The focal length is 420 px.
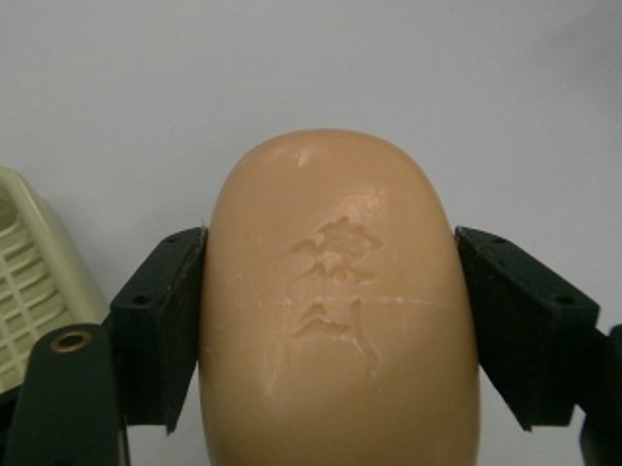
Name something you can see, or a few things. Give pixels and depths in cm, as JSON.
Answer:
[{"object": "soap bar", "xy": [337, 299], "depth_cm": 7.6}]

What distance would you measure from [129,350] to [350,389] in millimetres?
37

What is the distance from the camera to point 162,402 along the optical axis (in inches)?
2.69

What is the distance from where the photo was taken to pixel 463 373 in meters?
0.079

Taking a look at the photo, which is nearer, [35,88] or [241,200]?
[241,200]

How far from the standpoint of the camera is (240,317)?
77 millimetres

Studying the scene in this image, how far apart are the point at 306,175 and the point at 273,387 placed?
4.2 cm

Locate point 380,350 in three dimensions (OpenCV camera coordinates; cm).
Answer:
(1.2, 2.0, 7.3)

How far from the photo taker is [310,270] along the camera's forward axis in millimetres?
78

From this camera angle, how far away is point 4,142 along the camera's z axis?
22.3 centimetres

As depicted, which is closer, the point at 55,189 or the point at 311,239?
the point at 311,239

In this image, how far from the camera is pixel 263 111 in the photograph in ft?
0.812

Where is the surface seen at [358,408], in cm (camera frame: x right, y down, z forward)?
(0.8, 2.9, 6.9)

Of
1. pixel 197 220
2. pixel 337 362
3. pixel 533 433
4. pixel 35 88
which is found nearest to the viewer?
pixel 337 362

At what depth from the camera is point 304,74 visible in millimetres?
266

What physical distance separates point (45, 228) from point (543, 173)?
0.813ft

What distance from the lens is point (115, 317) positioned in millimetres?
65

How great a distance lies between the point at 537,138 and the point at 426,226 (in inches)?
8.00
